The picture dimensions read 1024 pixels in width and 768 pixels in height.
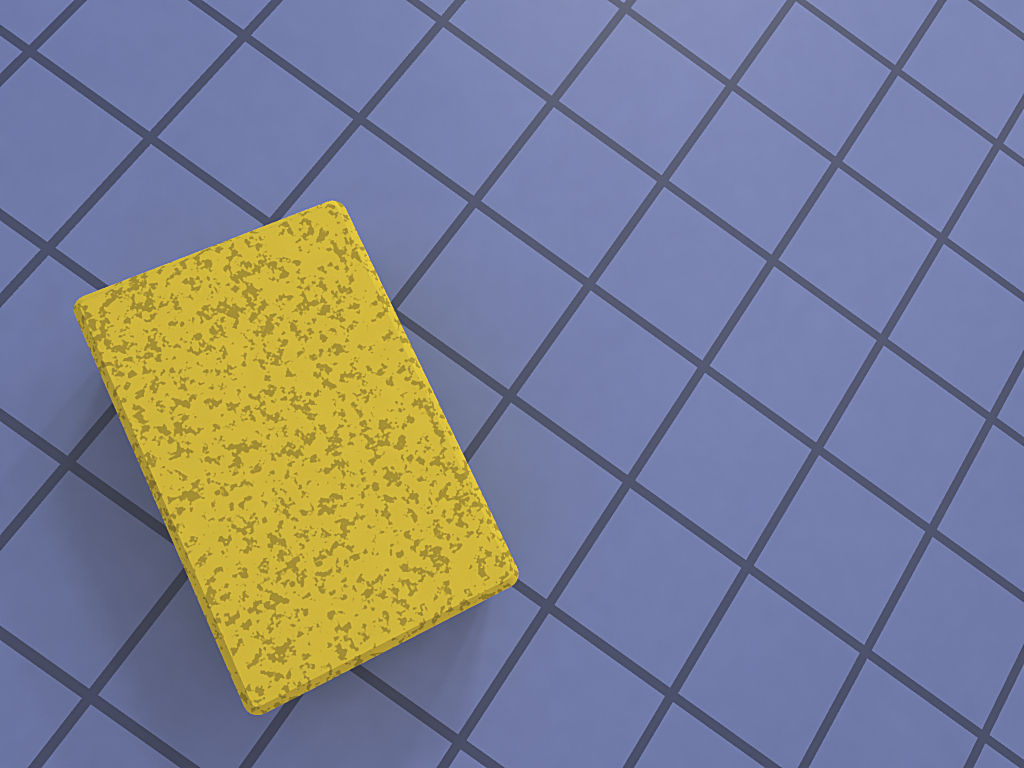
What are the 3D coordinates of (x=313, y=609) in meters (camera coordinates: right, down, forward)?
(-0.043, 0.049, 0.194)

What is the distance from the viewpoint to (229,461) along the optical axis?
0.197 meters

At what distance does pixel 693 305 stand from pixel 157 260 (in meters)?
0.152

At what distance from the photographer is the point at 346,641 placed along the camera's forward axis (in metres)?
0.193

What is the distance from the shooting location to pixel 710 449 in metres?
0.255

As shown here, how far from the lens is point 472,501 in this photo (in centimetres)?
20.3

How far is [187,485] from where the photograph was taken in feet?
0.639

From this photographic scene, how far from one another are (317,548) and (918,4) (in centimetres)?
26.2

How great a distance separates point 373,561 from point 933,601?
6.49 inches

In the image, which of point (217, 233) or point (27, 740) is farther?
point (217, 233)

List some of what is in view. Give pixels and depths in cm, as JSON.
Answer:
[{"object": "sponge", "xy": [294, 452], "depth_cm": 20.0}]

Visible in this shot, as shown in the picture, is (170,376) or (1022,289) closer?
(170,376)

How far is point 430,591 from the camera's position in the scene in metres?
0.198

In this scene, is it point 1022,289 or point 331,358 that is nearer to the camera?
point 331,358

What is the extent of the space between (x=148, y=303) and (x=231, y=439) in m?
0.037

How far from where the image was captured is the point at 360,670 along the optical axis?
0.229 m

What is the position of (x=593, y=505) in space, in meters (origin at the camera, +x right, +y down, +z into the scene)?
(0.023, 0.034, 0.246)

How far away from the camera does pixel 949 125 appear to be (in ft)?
0.947
